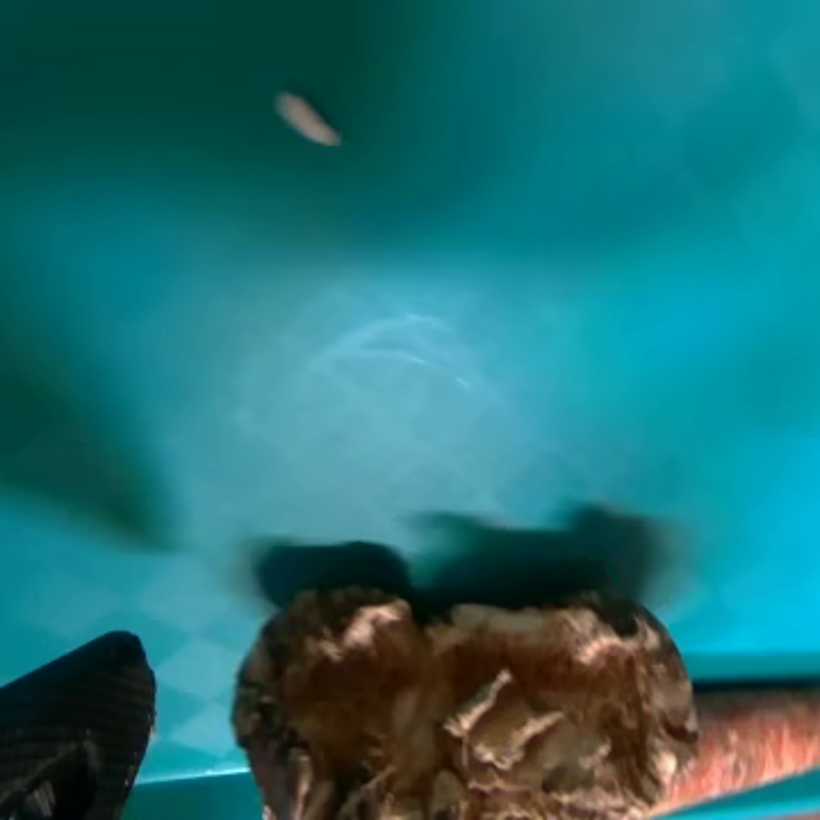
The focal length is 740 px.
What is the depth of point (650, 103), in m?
0.084
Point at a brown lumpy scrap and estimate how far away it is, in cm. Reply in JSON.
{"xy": [493, 714], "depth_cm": 10.6}
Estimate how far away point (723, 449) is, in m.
0.115
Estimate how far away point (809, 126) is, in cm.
8.8
